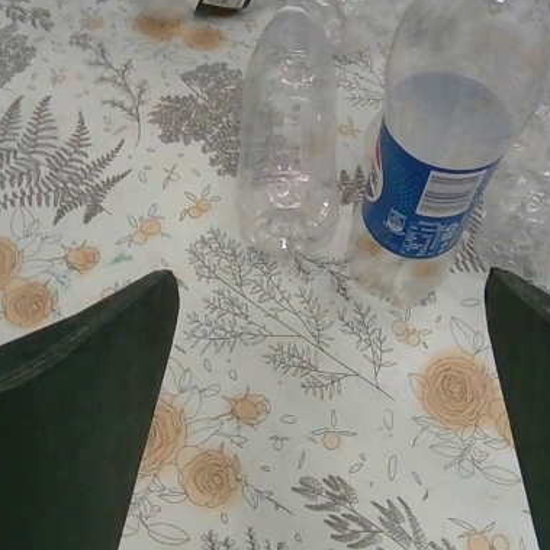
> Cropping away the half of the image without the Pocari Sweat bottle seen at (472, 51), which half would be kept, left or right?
Right
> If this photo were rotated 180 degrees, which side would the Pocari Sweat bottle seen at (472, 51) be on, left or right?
Left
